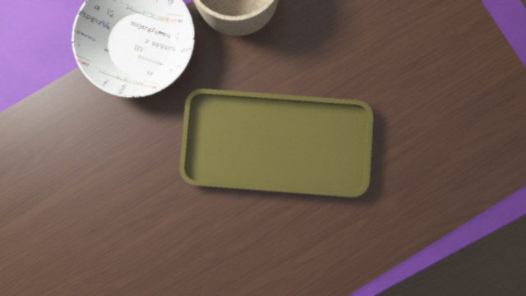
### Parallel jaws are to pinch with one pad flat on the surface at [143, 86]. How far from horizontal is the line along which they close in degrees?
44

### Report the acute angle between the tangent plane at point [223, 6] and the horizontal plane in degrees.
0

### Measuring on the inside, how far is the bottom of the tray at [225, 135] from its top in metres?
0.011

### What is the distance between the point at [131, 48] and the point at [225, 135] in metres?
0.158

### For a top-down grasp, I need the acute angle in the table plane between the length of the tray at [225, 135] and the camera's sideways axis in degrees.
4

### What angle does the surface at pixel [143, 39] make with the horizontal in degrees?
0

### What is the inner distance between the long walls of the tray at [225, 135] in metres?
0.105

